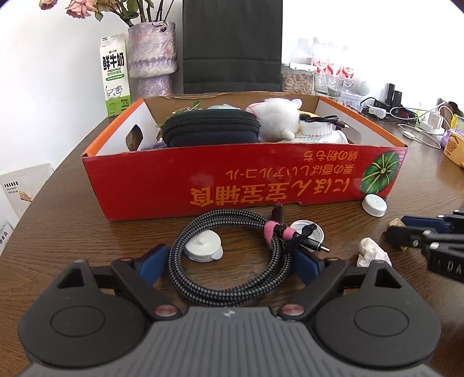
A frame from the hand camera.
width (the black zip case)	2.6 centimetres.
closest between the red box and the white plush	The red box.
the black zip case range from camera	14.4 centimetres.
